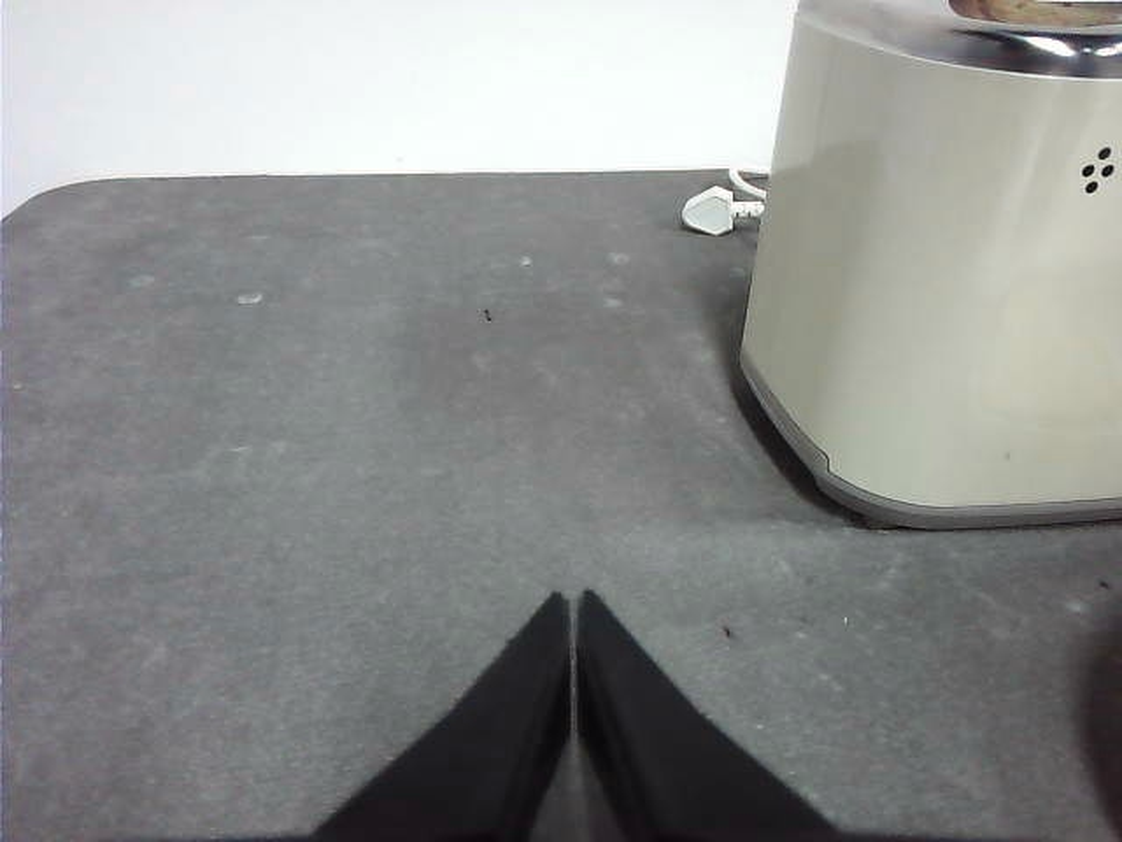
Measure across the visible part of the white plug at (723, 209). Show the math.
Actual span ≈ 3.1 cm
Edges: (716, 233), (729, 191)
Apparent span = sqrt((729 - 716)^2 + (233 - 191)^2) = 44 px
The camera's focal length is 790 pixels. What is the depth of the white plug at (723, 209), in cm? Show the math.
Distance = focal length * actual span / apparent span = 790 * 3.1 / 44 = 55.7 cm
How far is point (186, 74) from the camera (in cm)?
63.6
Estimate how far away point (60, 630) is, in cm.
27.0
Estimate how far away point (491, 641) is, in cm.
27.0
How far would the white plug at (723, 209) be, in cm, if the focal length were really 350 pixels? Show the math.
Distance = focal length * actual span / apparent span = 350 * 3.1 / 44 = 24.7 cm
